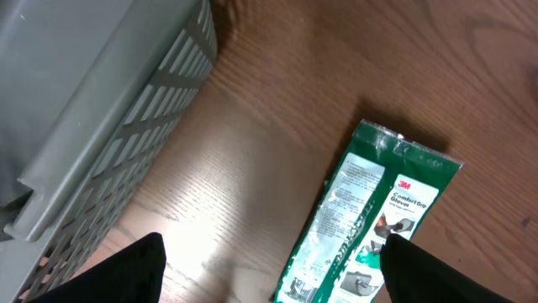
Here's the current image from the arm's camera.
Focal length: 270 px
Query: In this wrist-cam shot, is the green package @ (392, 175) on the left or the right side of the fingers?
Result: right
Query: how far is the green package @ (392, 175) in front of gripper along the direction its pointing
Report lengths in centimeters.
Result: around 22.4 cm
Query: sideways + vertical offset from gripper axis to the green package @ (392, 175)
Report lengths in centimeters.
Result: right 15.3 cm and down 10.5 cm
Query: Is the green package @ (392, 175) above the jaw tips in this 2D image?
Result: yes
